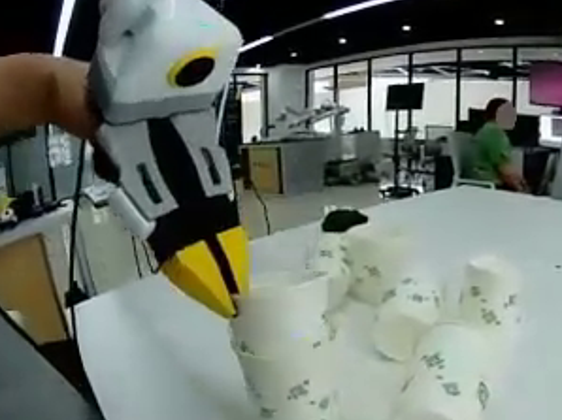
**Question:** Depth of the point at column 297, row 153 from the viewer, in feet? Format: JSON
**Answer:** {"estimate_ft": 17}

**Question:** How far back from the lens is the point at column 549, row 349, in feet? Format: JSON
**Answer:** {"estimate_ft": 1}

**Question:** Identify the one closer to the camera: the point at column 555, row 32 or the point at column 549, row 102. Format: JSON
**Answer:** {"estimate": "point at column 549, row 102"}

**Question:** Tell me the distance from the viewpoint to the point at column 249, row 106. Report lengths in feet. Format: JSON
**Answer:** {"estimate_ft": 20}

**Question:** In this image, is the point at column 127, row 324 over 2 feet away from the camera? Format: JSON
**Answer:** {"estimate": false}

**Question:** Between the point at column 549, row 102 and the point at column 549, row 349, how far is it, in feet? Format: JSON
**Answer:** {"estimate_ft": 10}

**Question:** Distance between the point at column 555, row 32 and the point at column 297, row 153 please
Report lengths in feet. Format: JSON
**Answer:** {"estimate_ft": 13}

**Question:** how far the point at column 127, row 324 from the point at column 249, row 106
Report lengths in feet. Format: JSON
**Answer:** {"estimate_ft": 19}

